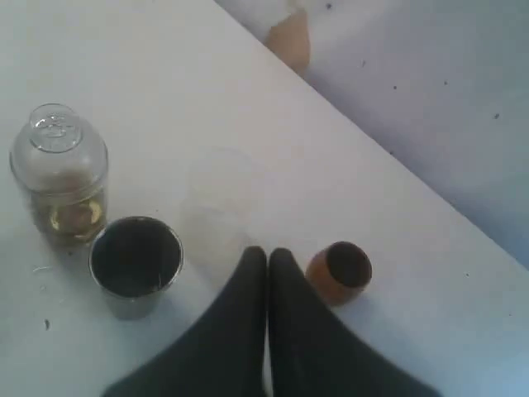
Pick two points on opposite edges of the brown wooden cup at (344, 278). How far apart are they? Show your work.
True span: about 6.9 cm
Endpoints: (323, 250), (357, 295)
Span in the image = sqrt((357 - 323)^2 + (295 - 250)^2) = 56 px
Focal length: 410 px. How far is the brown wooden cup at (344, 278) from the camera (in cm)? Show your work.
Distance = focal length * true span / span in the image = 410 * 6.9 / 56 = 50.5 cm
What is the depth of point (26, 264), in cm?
49.4
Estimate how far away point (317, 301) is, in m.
0.087
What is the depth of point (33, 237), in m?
0.511
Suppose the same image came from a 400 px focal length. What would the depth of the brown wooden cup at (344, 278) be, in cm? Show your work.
Distance = focal length * true span / span in the image = 400 * 6.9 / 56 = 49.3 cm
